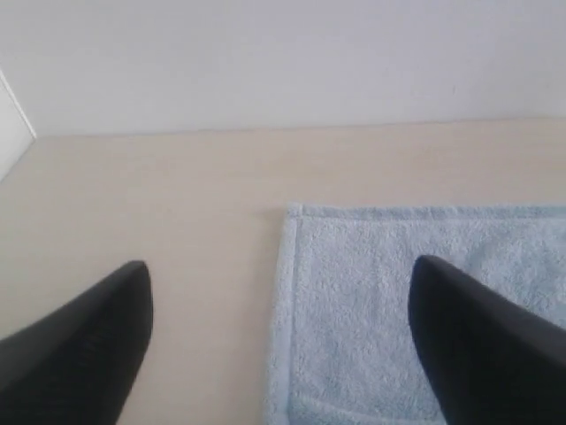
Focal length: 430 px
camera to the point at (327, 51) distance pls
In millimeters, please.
509 mm
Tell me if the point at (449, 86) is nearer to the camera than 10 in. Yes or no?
no
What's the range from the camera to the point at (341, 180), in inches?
20.4 in
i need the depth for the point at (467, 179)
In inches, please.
19.4 in
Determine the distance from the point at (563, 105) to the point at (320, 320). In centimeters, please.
40.8 cm
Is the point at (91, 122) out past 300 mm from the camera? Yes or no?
yes
